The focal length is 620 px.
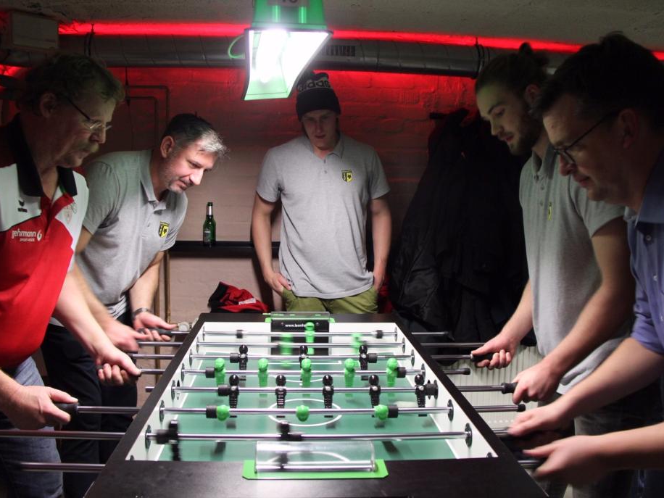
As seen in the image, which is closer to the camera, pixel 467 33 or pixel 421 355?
pixel 421 355

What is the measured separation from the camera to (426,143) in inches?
161

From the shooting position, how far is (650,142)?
5.03 ft

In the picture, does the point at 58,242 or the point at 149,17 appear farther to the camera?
the point at 149,17

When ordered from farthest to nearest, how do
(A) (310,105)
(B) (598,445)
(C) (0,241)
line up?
(A) (310,105)
(C) (0,241)
(B) (598,445)

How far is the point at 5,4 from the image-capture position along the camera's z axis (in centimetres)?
315

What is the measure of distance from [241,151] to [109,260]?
1.32 m

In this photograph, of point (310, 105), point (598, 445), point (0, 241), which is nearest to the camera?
point (598, 445)

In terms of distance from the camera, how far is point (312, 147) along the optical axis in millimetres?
3606

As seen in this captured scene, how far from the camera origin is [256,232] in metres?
3.72

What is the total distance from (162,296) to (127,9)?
68.7 inches

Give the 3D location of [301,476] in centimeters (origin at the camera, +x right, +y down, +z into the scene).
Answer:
(-6, 46, 125)

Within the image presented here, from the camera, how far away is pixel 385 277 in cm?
384

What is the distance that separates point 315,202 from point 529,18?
1.53m

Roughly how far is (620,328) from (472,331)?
1602mm

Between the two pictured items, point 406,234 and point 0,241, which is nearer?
point 0,241

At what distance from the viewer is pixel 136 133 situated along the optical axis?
3910mm

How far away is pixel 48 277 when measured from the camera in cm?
211

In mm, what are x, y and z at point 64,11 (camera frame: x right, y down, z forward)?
(-1449, -1282, 3333)

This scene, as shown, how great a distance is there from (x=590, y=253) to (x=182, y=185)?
1.86m

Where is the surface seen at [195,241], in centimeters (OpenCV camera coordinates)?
(-88, -5, 398)

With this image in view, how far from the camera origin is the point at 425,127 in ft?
13.4

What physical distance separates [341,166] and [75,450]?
2.03m
